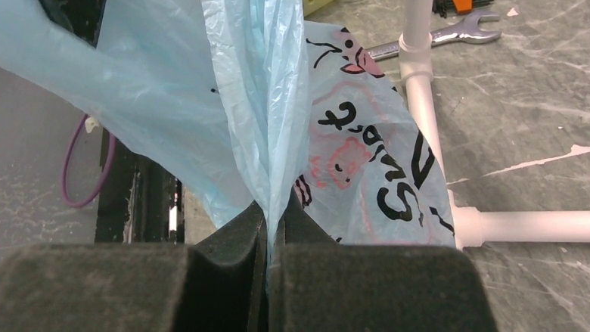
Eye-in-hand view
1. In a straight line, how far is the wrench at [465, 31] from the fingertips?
35 centimetres
